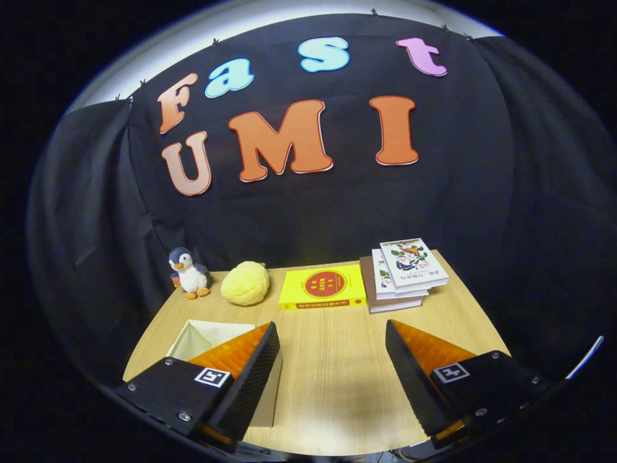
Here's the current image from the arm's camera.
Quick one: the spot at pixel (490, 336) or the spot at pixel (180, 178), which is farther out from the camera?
The spot at pixel (180, 178)
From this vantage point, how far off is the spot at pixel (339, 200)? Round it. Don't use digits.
Eighty-one centimetres
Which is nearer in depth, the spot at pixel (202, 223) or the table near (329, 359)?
The table near (329, 359)
